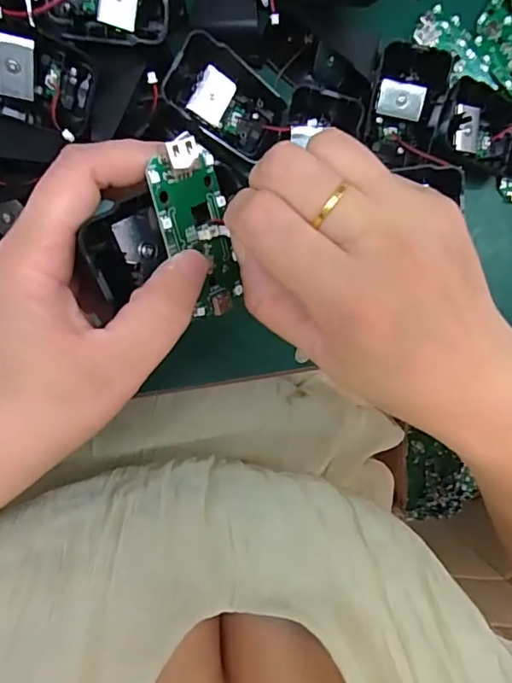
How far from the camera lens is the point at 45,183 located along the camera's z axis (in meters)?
0.161

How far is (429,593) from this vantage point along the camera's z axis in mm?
205

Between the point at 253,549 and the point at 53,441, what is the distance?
0.263ft

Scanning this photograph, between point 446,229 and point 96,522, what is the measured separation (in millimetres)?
164

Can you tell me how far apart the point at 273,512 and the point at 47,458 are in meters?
0.088

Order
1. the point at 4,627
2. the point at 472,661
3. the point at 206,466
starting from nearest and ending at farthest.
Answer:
the point at 4,627, the point at 472,661, the point at 206,466

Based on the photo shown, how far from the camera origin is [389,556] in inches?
8.42

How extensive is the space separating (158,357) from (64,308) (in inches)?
1.30

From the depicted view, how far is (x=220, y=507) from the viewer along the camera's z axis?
0.201m

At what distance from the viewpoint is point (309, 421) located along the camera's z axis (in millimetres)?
360

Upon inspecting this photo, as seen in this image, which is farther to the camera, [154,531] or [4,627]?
[154,531]

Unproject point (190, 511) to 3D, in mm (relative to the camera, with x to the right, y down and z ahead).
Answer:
(-25, 65, 197)

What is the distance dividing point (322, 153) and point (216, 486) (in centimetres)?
13.7

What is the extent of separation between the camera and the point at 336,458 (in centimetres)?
36.1

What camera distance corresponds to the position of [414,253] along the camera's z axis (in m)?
0.155

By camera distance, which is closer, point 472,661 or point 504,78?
point 472,661

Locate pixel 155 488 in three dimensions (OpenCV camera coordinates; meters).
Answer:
(-0.041, 0.060, 0.209)

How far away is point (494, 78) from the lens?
329 millimetres

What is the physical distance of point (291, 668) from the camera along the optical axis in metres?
0.173

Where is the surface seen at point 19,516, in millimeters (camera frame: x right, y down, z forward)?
(-98, 73, 213)

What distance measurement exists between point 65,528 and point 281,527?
8.2cm

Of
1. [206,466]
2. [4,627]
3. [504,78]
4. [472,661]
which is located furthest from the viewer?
[504,78]

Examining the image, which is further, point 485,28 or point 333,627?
point 485,28
